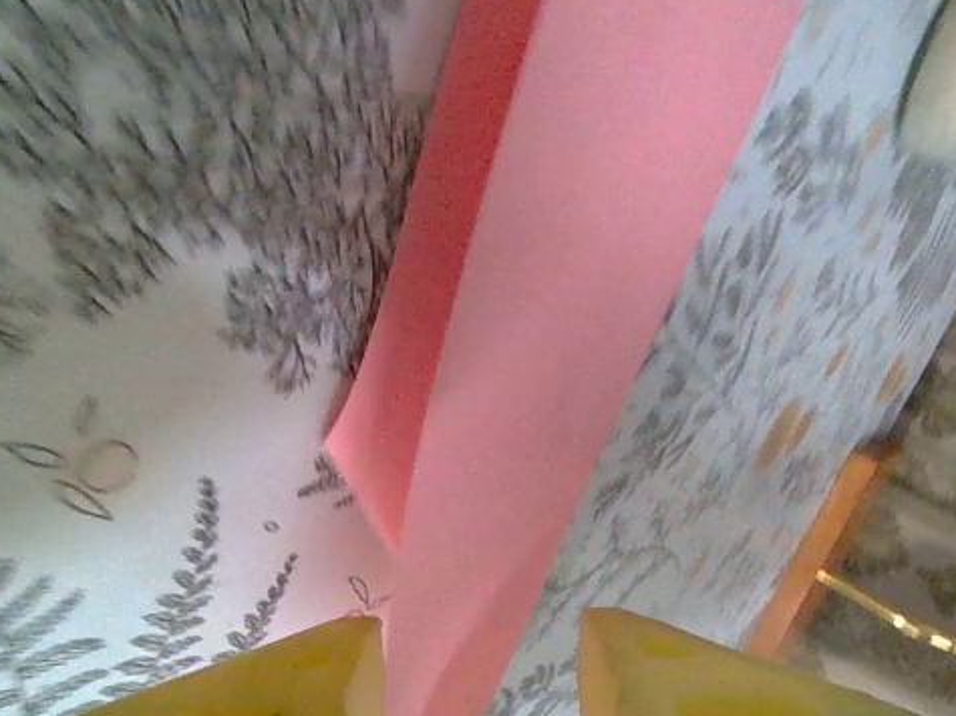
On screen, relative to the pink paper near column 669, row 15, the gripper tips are lower.
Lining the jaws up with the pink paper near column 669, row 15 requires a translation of 3.3 centimetres to the right and 6.7 centimetres up.
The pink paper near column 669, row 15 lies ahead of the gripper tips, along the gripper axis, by 8.2 centimetres.
